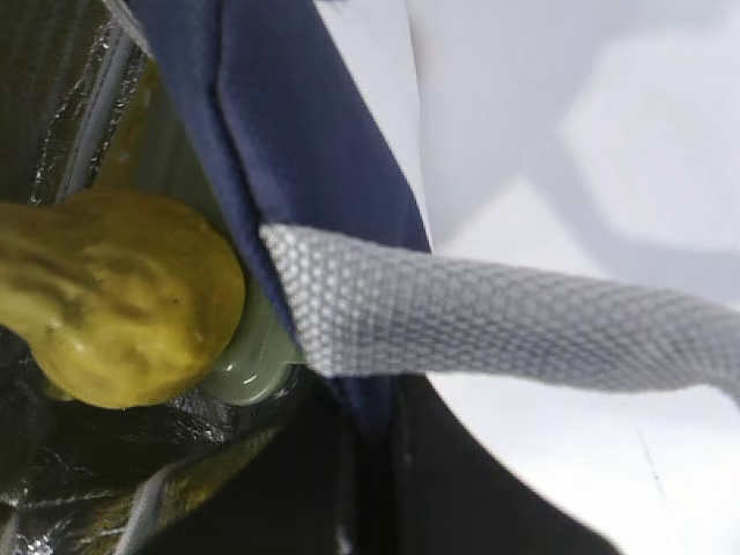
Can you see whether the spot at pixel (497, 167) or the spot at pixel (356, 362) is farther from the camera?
The spot at pixel (497, 167).
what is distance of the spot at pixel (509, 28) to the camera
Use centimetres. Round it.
23 centimetres.
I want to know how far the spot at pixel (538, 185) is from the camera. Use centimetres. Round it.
23 centimetres.
